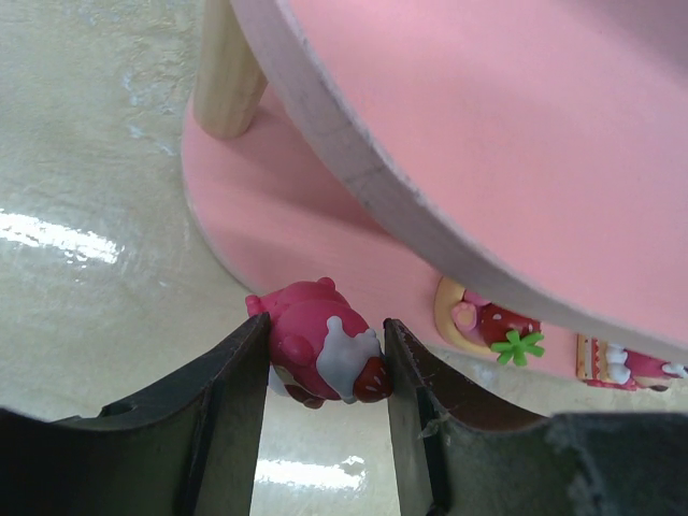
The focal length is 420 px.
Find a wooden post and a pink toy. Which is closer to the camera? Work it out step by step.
Wooden post: at (230, 80), depth ≈ 16.3 cm
Pink toy: at (326, 352), depth ≈ 12.3 cm
Comparison: 12.3 < 16.3
Answer: pink toy
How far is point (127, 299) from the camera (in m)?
0.213
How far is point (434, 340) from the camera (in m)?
0.262
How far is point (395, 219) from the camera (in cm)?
7.0
